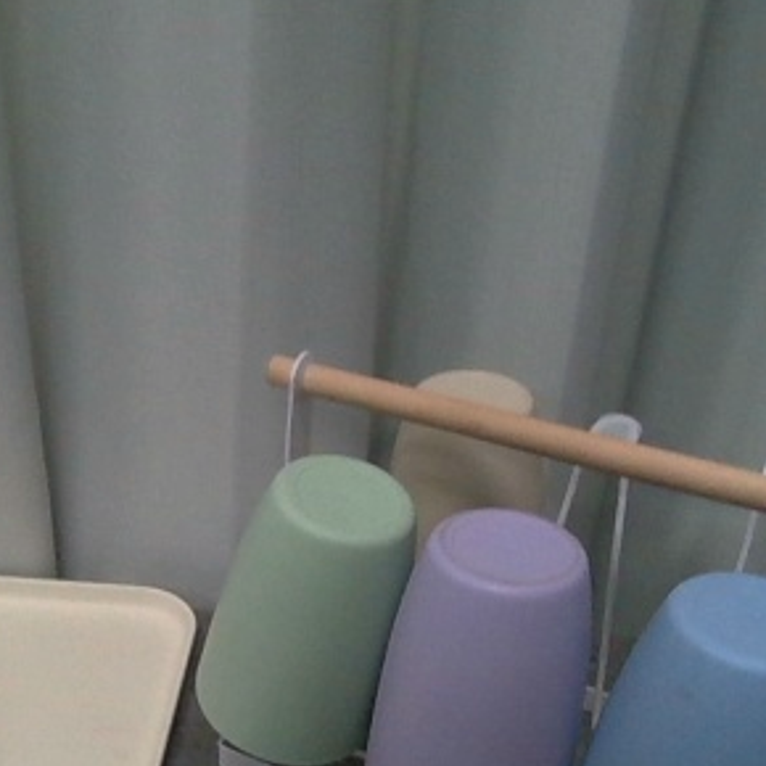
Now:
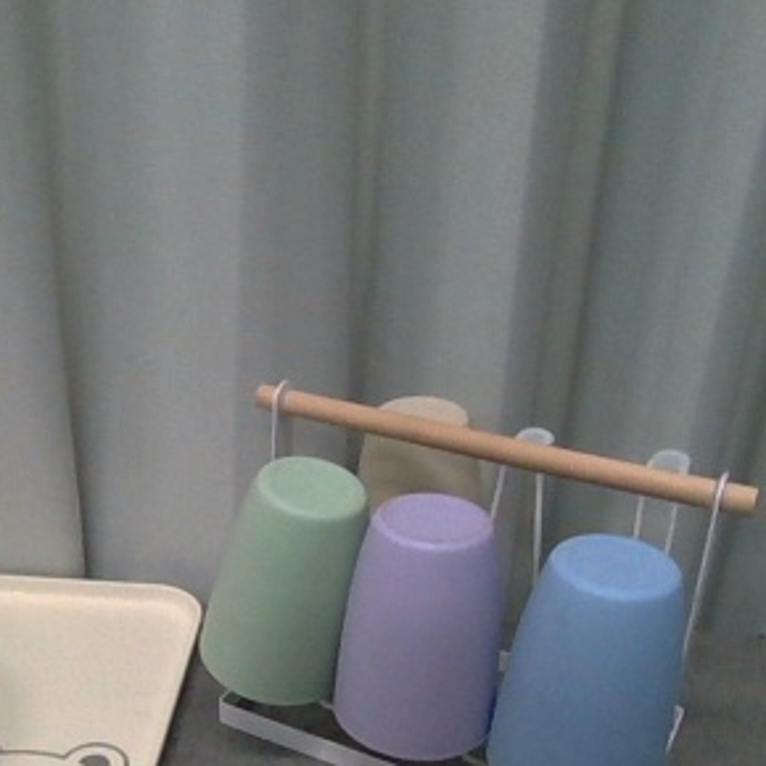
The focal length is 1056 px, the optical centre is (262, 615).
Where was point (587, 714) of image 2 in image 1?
out of view
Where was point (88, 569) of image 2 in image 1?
[59, 564]
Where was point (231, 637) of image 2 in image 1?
[238, 684]
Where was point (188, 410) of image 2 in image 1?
[180, 382]
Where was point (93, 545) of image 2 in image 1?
[66, 538]
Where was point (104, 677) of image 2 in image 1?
[78, 707]
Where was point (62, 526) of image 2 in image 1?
[27, 514]
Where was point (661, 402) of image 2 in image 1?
[754, 378]
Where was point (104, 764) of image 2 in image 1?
out of view
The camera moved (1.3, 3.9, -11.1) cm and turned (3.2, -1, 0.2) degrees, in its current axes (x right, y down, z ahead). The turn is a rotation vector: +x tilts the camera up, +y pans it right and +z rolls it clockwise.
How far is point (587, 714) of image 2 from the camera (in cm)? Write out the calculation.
Same point in image 1: out of view, so can't triangulate
Depth ≈ 43.1 cm
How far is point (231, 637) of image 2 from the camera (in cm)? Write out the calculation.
Same point in image 1: (238, 684)
Lens distortion: small
With the camera's turn undone = (238, 684) rotated by (-3.2, 1, -0.2) degrees = (257, 744)
Shift in y = 744 - 637 = 107 px
Pixels from centre = 744 - 615 = 129 px
Depth = (focal length · move down - pixels from centre · move ahead) / shift = (1056 · 3.9 - 129 · (-11.1)) / 107 = (4118.4 - (-1431.9)) / 107 = 5550.3 / 107 = 51.9 cm
